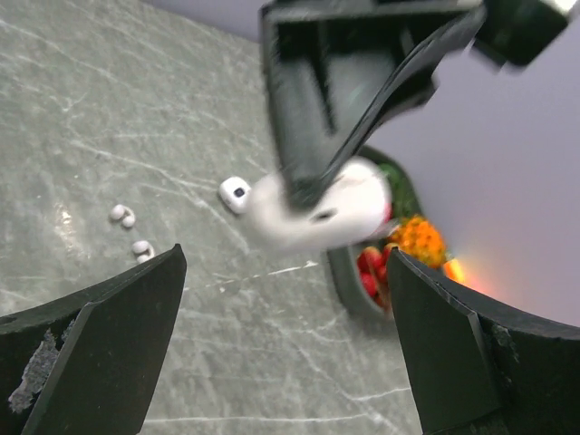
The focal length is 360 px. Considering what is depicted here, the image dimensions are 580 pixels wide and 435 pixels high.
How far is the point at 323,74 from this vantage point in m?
0.161

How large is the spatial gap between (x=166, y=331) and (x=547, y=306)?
2.258 ft

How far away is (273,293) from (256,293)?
0.085ft

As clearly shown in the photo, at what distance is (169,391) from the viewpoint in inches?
13.74

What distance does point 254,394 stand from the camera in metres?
0.400

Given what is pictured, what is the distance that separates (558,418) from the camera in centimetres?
5.6

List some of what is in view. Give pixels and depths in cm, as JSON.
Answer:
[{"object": "blurred case", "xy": [320, 213], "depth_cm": 15.6}]

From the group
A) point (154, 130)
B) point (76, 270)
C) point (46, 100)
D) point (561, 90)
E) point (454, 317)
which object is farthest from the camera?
point (561, 90)

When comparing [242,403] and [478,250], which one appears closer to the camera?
[242,403]

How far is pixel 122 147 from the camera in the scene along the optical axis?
0.447 metres

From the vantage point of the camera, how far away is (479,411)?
0.075 meters

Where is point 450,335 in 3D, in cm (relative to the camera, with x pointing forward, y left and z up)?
(8.8, -3.8, -3.0)

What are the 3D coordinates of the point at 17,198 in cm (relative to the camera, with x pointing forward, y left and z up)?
(34.8, 27.5, 1.6)

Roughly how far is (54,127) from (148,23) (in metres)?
0.287

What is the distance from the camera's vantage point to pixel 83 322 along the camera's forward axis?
0.265ft

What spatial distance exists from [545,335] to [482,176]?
70.2 centimetres

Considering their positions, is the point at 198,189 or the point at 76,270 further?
the point at 198,189

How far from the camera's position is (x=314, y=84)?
0.527 feet
